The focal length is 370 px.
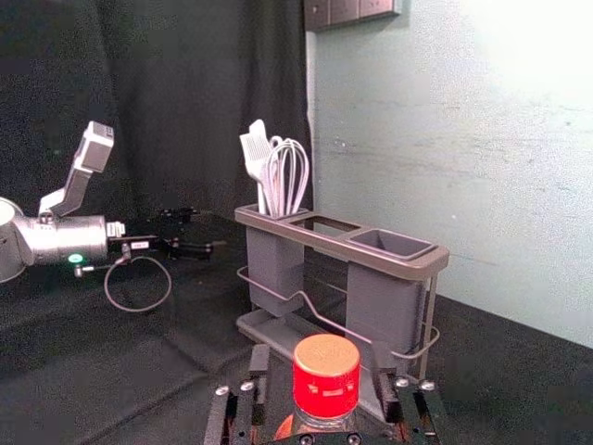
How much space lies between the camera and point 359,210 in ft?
3.33

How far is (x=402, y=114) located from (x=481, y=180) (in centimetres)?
23.5

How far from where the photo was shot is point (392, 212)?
3.093ft

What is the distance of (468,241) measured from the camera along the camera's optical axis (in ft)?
2.68

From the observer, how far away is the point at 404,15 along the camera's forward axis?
31.33 inches

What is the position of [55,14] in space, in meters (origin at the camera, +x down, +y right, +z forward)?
(-0.397, -0.457, 0.687)

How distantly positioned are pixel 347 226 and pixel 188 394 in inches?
9.17

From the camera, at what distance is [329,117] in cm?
101.1

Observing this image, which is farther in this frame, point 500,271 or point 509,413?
point 500,271

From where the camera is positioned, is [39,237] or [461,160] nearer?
[39,237]

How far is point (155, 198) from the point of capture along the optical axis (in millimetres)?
906

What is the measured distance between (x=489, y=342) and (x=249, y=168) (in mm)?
360

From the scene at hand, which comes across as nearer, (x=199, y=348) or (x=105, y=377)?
(x=105, y=377)

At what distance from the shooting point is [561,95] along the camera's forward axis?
2.091 feet

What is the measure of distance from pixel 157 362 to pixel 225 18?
2.584 ft

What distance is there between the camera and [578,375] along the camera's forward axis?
1.276ft

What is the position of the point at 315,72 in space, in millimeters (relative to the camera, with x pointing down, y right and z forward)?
(-416, 54, 1005)

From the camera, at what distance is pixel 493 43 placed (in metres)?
0.69

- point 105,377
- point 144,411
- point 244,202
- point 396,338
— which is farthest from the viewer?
point 244,202

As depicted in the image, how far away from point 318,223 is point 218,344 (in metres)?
0.19

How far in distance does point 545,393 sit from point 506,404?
49mm

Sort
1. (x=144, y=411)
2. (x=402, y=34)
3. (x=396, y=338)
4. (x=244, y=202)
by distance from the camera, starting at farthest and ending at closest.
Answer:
(x=244, y=202)
(x=402, y=34)
(x=144, y=411)
(x=396, y=338)

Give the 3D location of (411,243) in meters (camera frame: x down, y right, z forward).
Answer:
(0.018, 0.103, 0.325)
